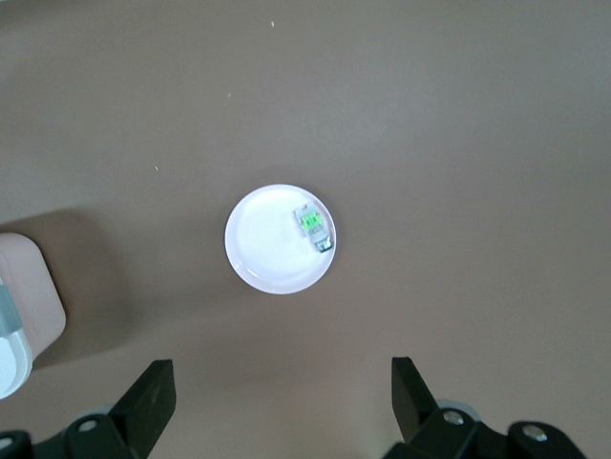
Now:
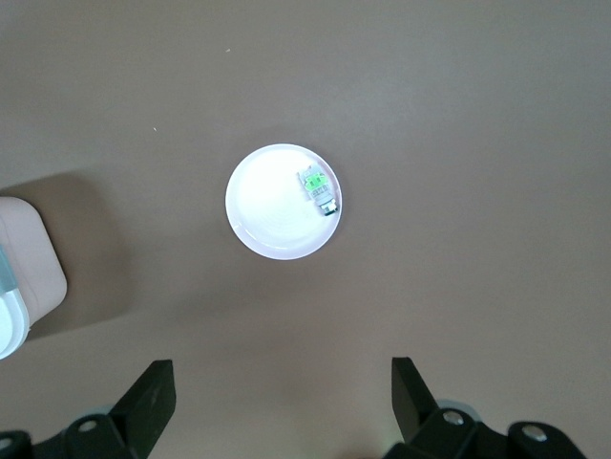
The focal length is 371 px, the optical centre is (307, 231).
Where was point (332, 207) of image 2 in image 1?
[327, 244]
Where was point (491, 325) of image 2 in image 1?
[475, 353]
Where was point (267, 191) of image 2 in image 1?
[265, 228]
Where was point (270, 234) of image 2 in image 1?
[267, 269]
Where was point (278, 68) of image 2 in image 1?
[276, 112]
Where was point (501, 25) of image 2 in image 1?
[484, 77]
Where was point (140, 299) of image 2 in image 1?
[139, 331]
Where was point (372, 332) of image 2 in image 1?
[364, 361]
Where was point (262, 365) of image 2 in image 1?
[257, 394]
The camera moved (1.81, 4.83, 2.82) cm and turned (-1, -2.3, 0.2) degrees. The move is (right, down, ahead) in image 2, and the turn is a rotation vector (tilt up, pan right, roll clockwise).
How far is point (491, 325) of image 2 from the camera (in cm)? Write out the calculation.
Same point in image 1: (475, 353)
Lens distortion: small
Without the rotation = (475, 353) rotated by (1, 2.3, -0.2) degrees = (493, 348)
Parallax in y = 348 - 325 = 23 px
Pixels from centre = 348 - 231 = 117 px
Depth = (focal length · move down - pixels from centre · move ahead) / parallax = (371 · 4.83 - 117 · 2.82) / 23 = (1791.93 - 329.94) / 23 = 1461.99 / 23 = 63.6 cm
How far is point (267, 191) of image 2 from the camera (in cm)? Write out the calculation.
Same point in image 1: (265, 228)
Lens distortion: small
Without the rotation = (265, 228) rotated by (1, 2.3, -0.2) degrees = (280, 222)
Parallax in y = 222 - 191 = 31 px
Pixels from centre = 222 - 231 = -9 px
Depth = (focal length · move down - pixels from centre · move ahead) / parallax = (371 · 4.83 - (-9) · 2.82) / 31 = (1791.93 - (-25.38)) / 31 = 1817.31 / 31 = 58.6 cm
